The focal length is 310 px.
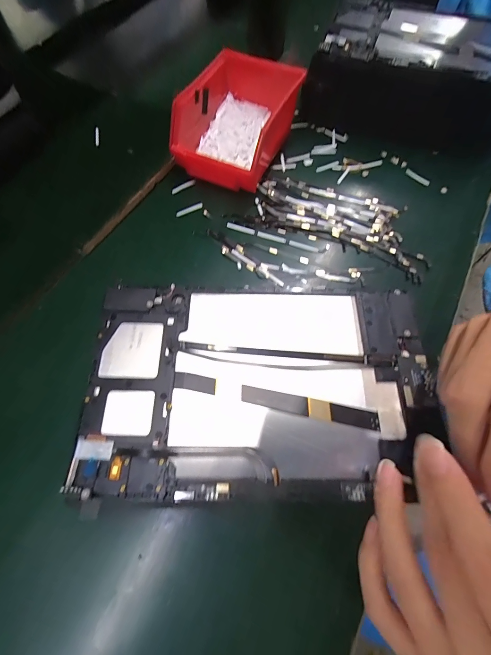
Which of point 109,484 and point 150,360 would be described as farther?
point 150,360

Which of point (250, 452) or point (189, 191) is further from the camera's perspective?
point (189, 191)

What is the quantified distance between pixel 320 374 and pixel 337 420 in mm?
35

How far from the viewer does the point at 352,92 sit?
0.373 meters

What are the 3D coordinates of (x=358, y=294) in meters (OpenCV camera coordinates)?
(0.090, -0.026, 0.246)

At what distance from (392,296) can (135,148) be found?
1.153 ft

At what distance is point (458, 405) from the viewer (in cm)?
14.1

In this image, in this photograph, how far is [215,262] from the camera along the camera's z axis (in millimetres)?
325

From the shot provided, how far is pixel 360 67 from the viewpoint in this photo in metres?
0.357

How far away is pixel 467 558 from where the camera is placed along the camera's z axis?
0.119 meters

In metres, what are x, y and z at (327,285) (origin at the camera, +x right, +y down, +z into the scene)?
(0.082, -0.042, 0.312)

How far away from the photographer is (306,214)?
351mm

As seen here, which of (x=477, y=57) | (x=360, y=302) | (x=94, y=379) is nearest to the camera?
(x=94, y=379)

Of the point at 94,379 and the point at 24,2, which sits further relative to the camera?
the point at 24,2

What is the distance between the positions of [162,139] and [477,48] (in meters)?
0.379

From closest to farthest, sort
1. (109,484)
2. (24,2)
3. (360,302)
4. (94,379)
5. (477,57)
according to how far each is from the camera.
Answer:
(109,484), (94,379), (360,302), (477,57), (24,2)

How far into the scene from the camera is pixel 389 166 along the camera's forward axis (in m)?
0.392

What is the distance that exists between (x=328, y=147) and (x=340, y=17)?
16.2 centimetres

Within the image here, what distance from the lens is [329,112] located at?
1.302ft

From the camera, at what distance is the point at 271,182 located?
14.65 inches

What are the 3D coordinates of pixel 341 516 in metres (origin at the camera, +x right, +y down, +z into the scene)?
(0.057, 0.113, 0.187)

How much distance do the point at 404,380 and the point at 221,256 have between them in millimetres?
208

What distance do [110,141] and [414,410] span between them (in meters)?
0.452
